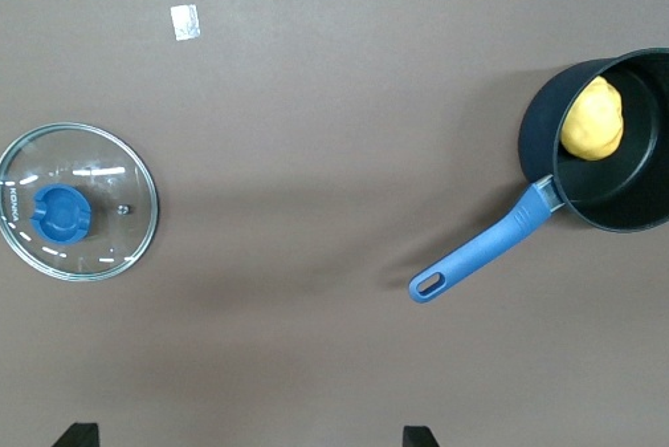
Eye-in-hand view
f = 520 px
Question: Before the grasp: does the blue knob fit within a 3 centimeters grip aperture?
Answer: nope

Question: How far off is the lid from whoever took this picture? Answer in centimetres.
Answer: The camera is 49.1 centimeters from the lid.

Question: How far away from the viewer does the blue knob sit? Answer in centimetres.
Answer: Roughly 50.6 centimeters from the viewpoint.

